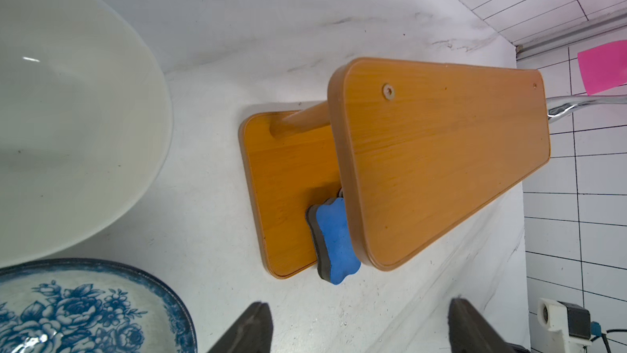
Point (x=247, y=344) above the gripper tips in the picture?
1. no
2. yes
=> 1.
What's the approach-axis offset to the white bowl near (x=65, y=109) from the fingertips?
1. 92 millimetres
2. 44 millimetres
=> 1.
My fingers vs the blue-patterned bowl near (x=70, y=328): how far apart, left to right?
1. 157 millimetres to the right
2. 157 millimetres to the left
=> 2.
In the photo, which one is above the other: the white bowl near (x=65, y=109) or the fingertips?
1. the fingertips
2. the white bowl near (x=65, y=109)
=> 2.
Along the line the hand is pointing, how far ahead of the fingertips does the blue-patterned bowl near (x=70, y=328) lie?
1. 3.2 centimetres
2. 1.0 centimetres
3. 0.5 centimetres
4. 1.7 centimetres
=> 1.
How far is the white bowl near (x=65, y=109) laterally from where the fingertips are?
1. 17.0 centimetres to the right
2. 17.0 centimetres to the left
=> 2.
